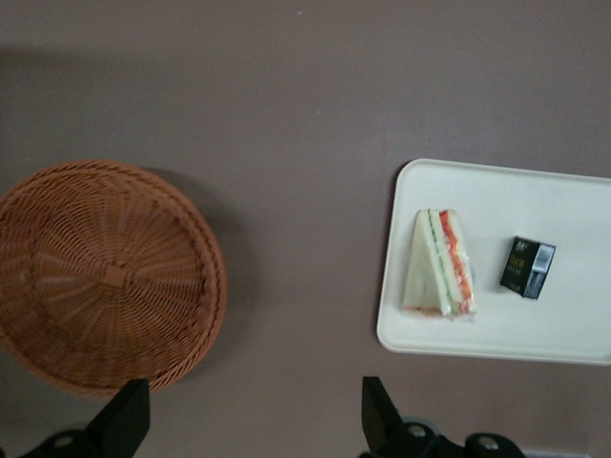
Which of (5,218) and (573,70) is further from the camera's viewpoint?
(573,70)

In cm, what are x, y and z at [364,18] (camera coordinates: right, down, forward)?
(6.9, -26.6, 45.5)

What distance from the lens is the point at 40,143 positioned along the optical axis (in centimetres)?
45.8

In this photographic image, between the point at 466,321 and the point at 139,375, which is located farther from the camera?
the point at 466,321

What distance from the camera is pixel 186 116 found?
0.46m

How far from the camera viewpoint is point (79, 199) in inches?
18.01

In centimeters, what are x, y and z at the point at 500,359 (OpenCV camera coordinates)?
(28.4, 18.5, 54.2)

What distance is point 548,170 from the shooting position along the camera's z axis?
0.50 m

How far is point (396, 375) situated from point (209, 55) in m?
0.50

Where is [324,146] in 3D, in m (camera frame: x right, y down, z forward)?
(0.021, -0.113, 0.478)

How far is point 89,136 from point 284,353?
38.2cm

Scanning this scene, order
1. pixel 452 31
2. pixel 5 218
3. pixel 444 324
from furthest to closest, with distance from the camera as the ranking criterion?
pixel 444 324 > pixel 452 31 > pixel 5 218

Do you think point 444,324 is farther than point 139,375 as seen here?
Yes

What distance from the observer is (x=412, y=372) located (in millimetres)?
539

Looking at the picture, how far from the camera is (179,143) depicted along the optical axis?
46.7 cm

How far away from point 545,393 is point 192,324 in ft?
1.74

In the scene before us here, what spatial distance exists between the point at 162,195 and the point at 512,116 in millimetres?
451

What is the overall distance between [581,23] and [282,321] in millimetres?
546

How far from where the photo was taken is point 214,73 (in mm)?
456

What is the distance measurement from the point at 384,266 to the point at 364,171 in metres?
0.13

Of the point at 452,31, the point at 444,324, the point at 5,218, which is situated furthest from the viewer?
the point at 444,324

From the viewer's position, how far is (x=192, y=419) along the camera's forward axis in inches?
20.93

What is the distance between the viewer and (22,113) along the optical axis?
1.483ft
